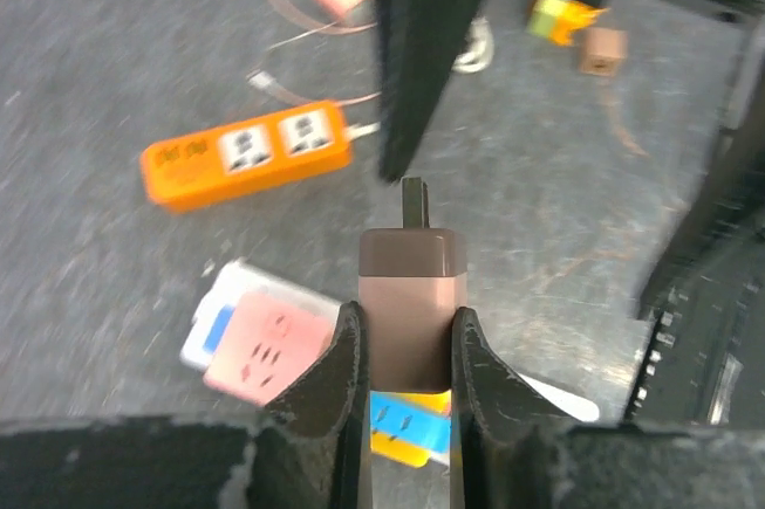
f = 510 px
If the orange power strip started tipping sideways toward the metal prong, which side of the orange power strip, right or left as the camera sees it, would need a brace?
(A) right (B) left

(A) right

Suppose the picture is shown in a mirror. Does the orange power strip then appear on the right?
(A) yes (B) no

(A) yes

